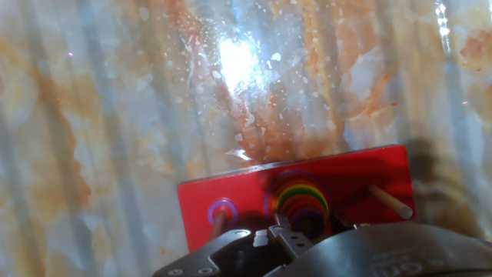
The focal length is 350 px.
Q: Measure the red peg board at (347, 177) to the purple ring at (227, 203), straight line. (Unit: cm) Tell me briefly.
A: approx 9.5 centimetres
